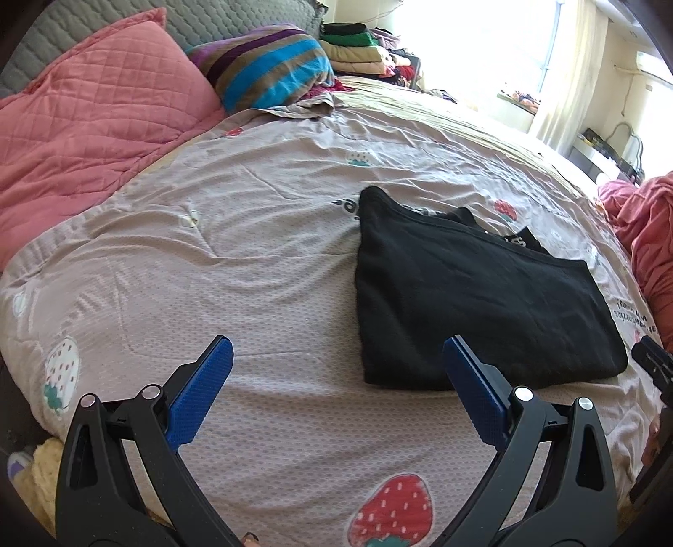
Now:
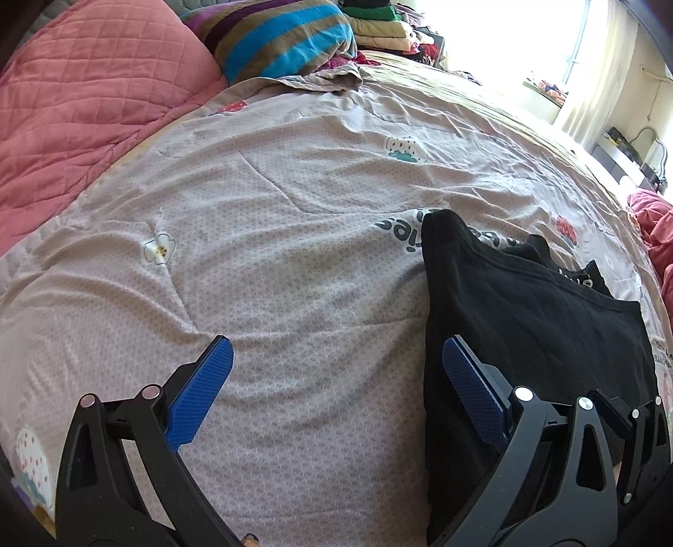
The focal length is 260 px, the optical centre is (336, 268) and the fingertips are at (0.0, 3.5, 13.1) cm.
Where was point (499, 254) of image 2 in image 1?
[419, 215]
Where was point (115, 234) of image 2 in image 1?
[158, 211]
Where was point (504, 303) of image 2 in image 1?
[416, 239]
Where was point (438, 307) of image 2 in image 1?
[364, 240]
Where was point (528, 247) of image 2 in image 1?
[451, 213]
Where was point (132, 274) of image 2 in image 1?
[173, 233]
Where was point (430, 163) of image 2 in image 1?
[379, 166]
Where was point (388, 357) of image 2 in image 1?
[336, 270]
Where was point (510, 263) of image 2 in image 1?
[427, 220]
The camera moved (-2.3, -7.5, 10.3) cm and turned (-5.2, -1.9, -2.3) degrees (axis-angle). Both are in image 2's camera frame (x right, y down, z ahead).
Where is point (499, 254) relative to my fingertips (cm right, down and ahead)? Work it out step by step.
Same point in image 1: (419, 215)
Lens distortion: too large to triangulate
Depth: about 18.2 cm
Right of the camera: about 13.3 cm
Down from the camera: about -1.1 cm
Offset = (right, down, depth) - fingertips = (13.3, -1.1, 18.2) - (0.0, 3.5, 13.1) = (13.3, -4.6, 5.1) cm
If I closed now, would that point be between the fingertips? no
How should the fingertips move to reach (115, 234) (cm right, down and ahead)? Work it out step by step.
Same point in image 1: (158, 211)
Lens distortion: too large to triangulate
Depth: about 16.2 cm
Right of the camera: about -19.1 cm
Down from the camera: about -3.0 cm
Offset = (right, down, depth) - fingertips = (-19.1, -3.0, 16.2) - (0.0, 3.5, 13.1) = (-19.1, -6.5, 3.1) cm
If I closed now, would that point be between the fingertips? no
